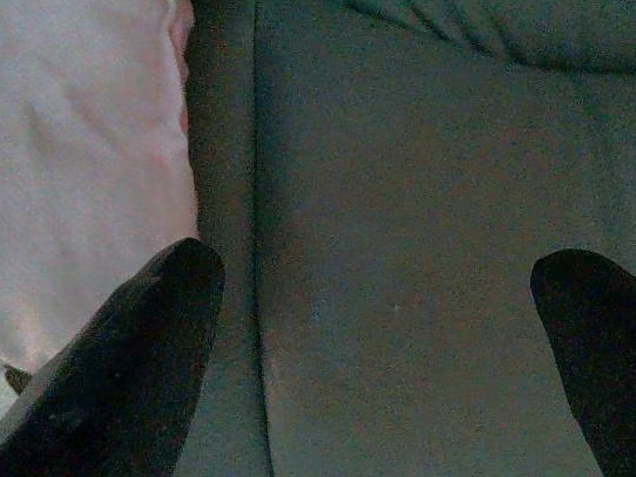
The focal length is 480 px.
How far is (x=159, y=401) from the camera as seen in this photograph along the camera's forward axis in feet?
0.23

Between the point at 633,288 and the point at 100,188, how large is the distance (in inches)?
6.62

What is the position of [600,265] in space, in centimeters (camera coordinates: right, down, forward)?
(5.5, 0.5, 8.9)

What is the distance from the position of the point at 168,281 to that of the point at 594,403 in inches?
2.80

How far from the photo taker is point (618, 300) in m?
0.07

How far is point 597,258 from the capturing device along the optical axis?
94 mm

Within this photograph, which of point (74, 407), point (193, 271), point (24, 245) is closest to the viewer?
point (74, 407)

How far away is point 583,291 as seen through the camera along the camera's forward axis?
0.08 metres

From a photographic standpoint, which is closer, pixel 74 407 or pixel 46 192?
pixel 74 407

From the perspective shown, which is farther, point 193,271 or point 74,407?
point 193,271

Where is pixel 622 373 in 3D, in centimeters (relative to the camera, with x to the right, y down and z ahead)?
(4.7, 2.1, 7.1)

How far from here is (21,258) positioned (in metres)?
0.16

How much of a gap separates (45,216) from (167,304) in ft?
0.40

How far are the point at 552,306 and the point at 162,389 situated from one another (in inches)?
2.79

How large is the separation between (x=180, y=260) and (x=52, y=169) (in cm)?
11.4

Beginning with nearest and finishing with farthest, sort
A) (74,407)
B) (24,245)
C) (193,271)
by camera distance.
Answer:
(74,407) → (193,271) → (24,245)

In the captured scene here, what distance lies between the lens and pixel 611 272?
0.280 ft

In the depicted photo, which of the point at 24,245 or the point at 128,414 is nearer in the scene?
the point at 128,414

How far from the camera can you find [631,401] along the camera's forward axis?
0.07 m

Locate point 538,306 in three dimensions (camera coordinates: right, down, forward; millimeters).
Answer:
(48, 15, 102)

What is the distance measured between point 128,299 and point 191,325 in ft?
0.04

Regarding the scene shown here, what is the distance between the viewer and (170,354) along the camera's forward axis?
7.4 centimetres

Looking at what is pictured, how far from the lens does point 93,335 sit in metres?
0.07
